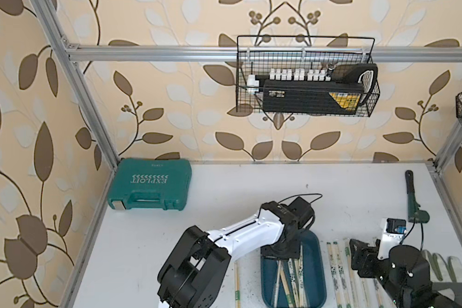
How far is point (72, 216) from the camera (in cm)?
101.0
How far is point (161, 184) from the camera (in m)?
1.109
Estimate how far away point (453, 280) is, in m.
0.937
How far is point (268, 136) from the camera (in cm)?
117.4
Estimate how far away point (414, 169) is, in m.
1.202
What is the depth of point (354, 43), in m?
0.921
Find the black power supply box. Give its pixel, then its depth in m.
(280, 97), 0.851 m
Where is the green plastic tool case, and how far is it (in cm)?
(163, 184), 111.0 cm
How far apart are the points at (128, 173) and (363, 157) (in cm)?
83.3
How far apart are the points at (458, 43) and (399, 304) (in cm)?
73.0
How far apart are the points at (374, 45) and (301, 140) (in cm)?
38.5
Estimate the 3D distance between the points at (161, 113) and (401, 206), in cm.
83.6
